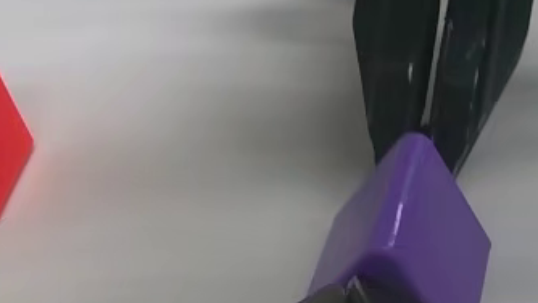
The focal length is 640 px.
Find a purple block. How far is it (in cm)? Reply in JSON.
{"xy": [408, 234], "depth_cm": 9.7}
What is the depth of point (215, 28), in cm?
19.4
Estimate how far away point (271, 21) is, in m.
0.193
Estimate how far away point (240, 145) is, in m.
0.157
